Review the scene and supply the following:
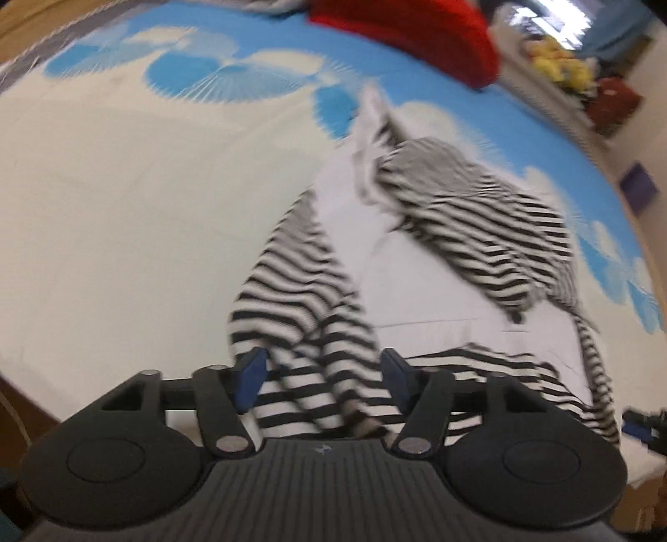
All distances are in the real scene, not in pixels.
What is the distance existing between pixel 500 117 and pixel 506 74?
0.658 m

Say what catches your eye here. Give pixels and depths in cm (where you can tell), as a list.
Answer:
- blue-and-cream sheet (125, 199): 26.1 cm
- striped garment (480, 233)

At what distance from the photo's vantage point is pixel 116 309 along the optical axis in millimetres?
216

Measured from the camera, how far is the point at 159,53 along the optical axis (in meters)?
0.401

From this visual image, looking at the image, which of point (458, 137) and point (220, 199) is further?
point (458, 137)

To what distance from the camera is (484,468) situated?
0.158ft

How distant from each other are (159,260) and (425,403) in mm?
250

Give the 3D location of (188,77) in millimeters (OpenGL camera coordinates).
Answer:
(-224, 324, -382)

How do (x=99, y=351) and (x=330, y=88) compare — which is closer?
(x=99, y=351)

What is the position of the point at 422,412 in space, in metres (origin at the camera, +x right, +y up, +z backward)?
(0.024, -0.034, -0.073)

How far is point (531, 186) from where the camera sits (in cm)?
53.1

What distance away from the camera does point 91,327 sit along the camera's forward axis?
20.2cm

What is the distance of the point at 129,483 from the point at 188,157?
1.122 ft

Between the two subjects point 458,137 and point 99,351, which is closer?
point 99,351

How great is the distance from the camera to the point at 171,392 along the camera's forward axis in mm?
80

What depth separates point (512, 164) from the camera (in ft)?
1.792

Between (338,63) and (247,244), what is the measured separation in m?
0.488

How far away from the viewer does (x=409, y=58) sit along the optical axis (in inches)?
26.73
